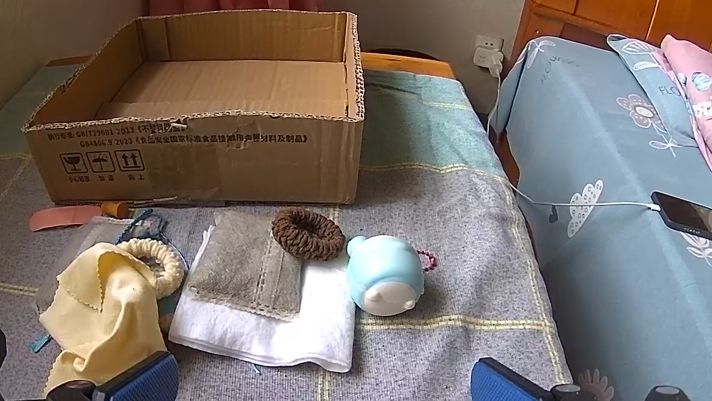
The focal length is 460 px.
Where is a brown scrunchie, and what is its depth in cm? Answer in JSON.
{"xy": [302, 232], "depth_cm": 28.6}
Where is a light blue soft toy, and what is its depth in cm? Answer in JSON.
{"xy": [383, 265], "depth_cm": 25.6}
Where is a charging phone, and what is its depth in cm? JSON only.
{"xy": [682, 215], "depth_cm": 54.7}
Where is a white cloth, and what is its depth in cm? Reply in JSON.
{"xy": [318, 337], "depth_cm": 25.7}
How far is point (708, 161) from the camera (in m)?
0.66
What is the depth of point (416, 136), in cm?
41.3
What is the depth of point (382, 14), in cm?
119.8
